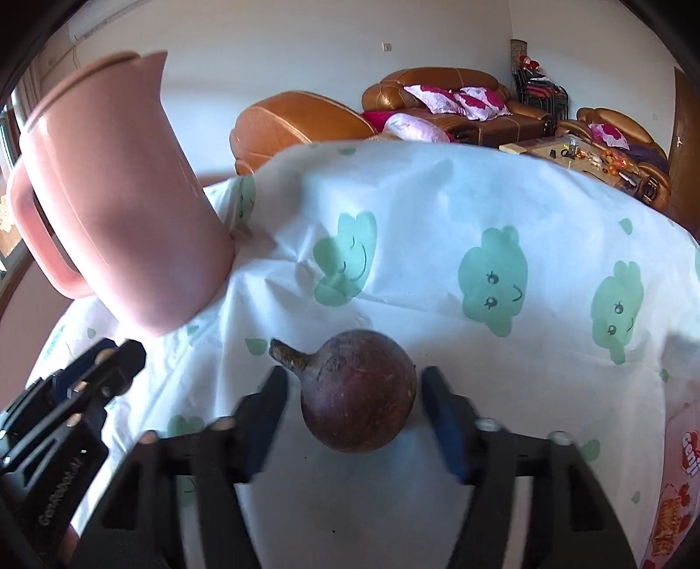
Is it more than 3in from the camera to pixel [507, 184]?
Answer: Yes.
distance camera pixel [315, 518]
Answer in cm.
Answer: Approximately 8.8cm.
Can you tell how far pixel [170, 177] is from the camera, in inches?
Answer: Roughly 5.6in.
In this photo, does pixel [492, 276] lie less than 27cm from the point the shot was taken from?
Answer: Yes.
